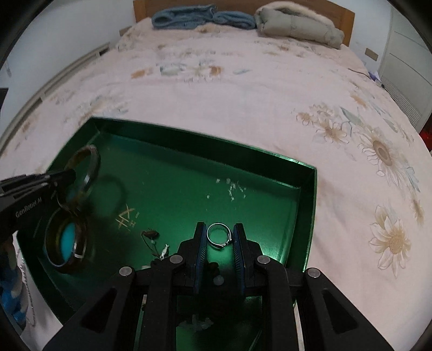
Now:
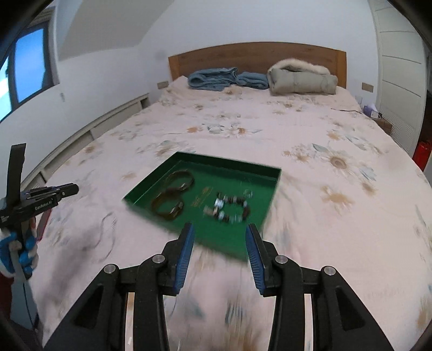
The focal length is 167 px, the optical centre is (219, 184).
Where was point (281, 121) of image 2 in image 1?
[279, 64]
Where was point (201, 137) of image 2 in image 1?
[148, 82]
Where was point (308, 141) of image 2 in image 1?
[330, 101]
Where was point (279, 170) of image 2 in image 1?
[311, 170]
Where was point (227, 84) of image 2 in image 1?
[201, 21]
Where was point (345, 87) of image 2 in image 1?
[348, 46]
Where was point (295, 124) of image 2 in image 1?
[301, 70]
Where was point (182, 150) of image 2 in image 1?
[108, 111]
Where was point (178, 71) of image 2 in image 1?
[144, 14]
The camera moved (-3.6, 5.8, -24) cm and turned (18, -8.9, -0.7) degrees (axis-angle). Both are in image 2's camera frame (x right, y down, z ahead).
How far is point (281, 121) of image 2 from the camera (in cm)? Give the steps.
In image 1: (279, 64)
Lens distortion: too large to triangulate
Depth ≈ 63.9 cm
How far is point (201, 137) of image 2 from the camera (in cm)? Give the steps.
In image 1: (148, 82)
Lens distortion: too large to triangulate
Depth ≈ 60.3 cm
